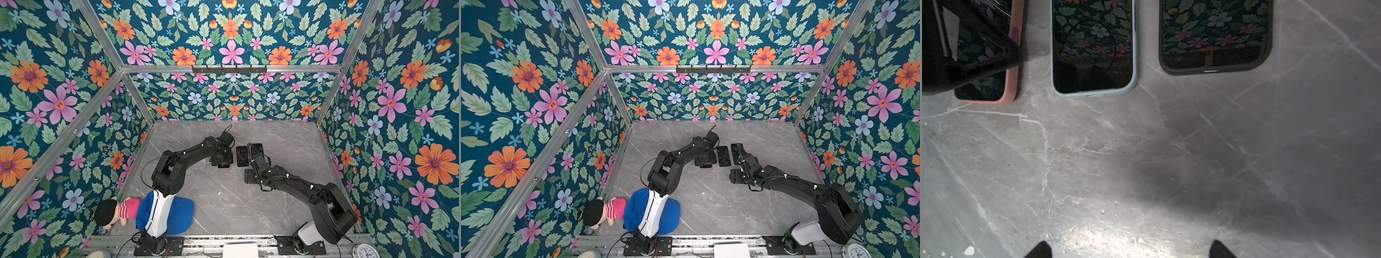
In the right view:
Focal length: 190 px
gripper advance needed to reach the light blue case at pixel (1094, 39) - 10.7 centimeters
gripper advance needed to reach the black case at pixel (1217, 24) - 8.7 centimeters
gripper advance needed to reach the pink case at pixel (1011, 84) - 10.8 centimeters
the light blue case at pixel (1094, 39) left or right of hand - Left
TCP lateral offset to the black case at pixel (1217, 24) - Right by 6.3 centimeters
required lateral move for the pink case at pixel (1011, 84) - Left
